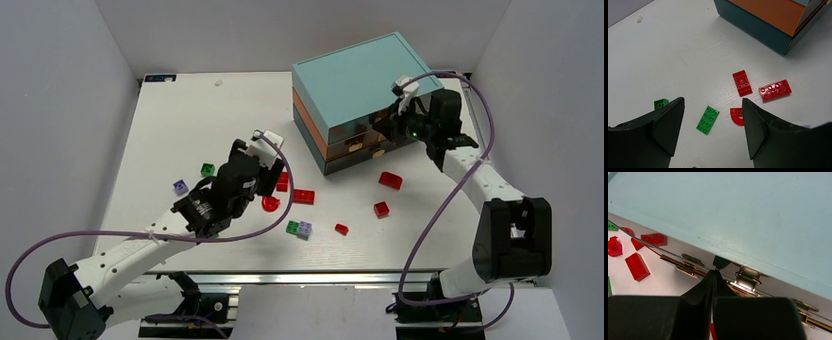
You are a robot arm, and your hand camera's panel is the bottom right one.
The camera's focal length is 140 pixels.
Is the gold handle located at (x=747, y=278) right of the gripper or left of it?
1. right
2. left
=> 1
